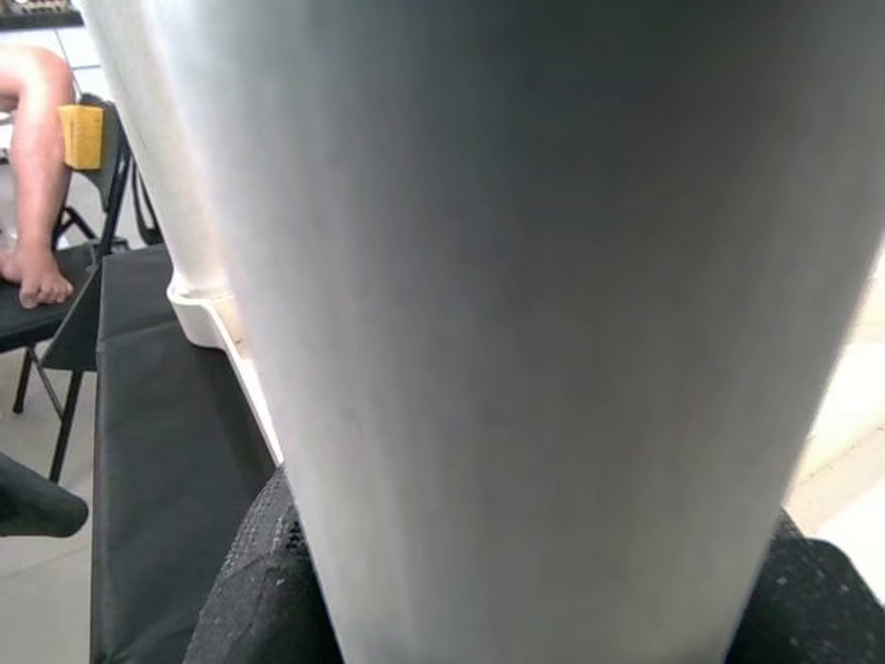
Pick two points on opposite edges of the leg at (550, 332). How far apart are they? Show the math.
Physical span ≈ 6.1 cm
Edge pixels: (246, 332), (846, 332)
Span in pixels = 846 - 246 = 600 px
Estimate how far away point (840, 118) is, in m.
0.044
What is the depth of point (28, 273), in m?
1.041
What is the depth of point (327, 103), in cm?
4.6
